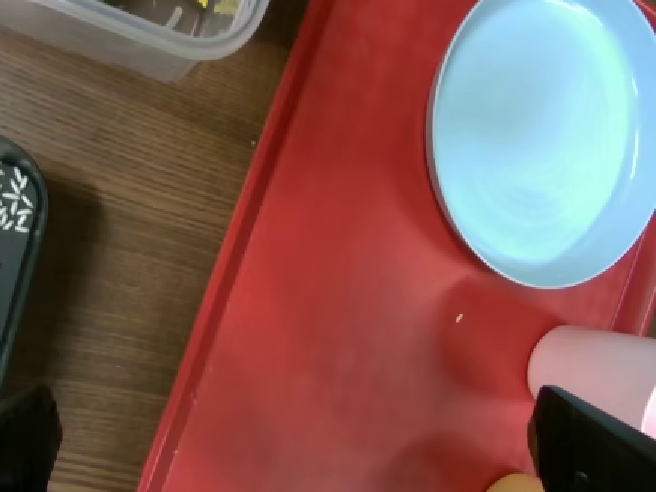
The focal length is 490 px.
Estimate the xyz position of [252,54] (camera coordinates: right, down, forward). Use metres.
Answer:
(-0.038, -0.095, 0.238)

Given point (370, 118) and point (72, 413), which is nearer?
point (72, 413)

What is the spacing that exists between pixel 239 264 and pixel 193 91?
0.087m

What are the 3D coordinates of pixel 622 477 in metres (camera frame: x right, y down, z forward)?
(0.042, 0.033, 0.073)

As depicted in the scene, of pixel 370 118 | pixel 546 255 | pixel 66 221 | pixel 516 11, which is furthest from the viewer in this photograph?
pixel 546 255

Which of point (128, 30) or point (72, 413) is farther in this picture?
point (72, 413)

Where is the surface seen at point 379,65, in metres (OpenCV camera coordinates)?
(0.028, -0.097, 0.262)

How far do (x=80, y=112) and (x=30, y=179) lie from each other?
1.46 inches

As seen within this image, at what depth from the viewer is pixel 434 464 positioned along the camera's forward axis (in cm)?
30.7

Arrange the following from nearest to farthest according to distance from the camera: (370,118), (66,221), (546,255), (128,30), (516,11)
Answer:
(128,30) → (66,221) → (370,118) → (516,11) → (546,255)

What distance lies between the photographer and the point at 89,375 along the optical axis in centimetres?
22.5

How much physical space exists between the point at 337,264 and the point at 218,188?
75 millimetres

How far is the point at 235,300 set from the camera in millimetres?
245

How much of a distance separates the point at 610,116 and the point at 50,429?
358 mm

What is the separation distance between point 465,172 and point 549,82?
8.3 centimetres

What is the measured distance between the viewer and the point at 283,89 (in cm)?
24.1

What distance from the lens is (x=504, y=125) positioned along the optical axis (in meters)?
0.297

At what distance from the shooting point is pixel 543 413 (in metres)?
0.094

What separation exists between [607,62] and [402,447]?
276 mm

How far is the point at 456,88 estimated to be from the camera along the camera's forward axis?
0.918ft

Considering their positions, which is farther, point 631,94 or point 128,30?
point 631,94

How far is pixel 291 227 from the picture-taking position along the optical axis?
253mm

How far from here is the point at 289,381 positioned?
262mm
